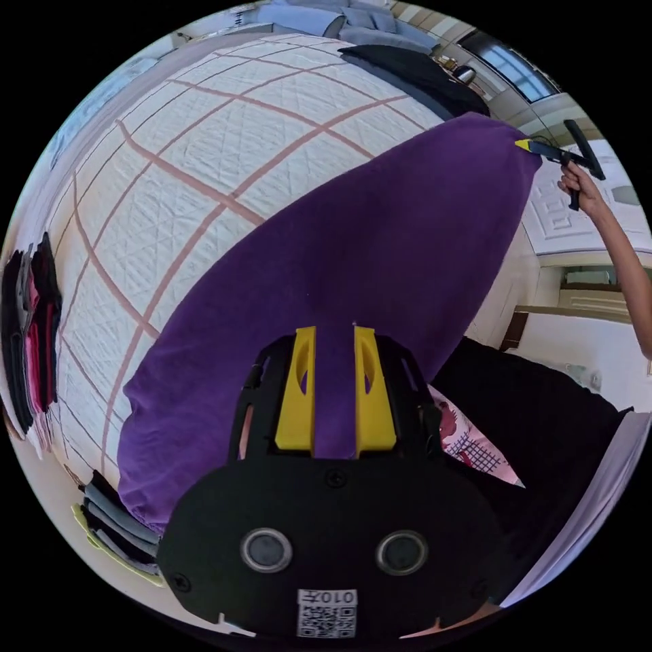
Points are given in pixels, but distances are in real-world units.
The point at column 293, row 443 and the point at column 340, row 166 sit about 12.8 inches from each other.
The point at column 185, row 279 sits 7.8 inches from the camera.
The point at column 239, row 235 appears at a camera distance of 8.1 inches.
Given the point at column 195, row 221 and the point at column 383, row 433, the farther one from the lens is the point at column 195, row 221.
